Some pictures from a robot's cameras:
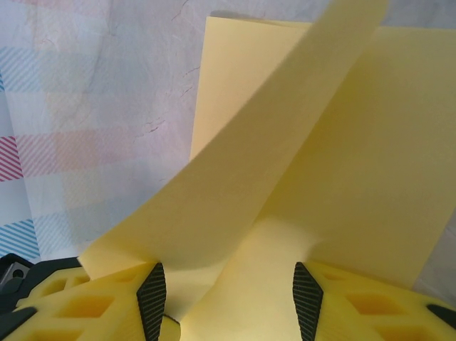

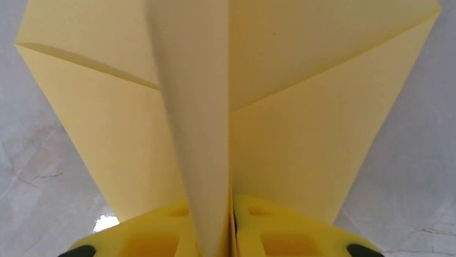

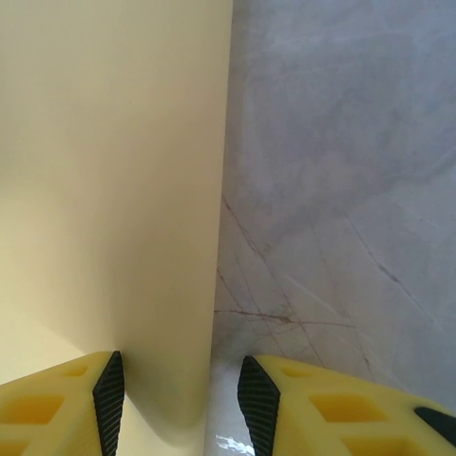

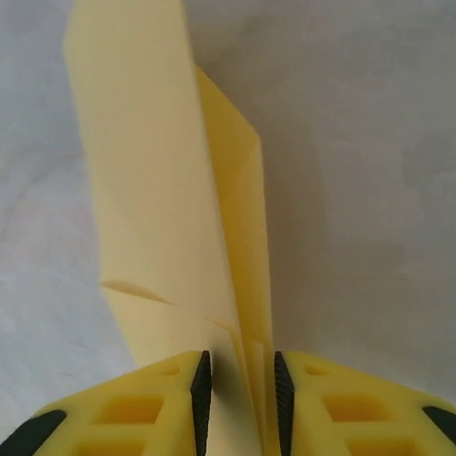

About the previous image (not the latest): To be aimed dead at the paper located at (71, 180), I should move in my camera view up.
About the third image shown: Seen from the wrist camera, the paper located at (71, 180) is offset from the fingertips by 2.8cm left.
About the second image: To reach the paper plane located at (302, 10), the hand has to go right.
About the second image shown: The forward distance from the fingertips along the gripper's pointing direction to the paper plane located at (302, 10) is 1.6cm.
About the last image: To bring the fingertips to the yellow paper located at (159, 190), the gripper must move 2.8cm left, 2.7cm up and 5.5cm forward.
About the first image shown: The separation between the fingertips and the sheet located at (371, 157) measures 5.7cm.
